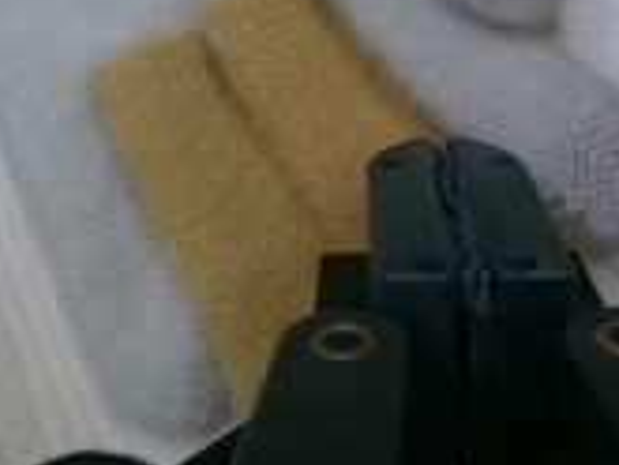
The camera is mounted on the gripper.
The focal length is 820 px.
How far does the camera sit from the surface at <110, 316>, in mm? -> 121
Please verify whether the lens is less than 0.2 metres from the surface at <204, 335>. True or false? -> true
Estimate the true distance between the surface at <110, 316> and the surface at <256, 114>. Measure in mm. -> 38
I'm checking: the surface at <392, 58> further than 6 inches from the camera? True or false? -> false
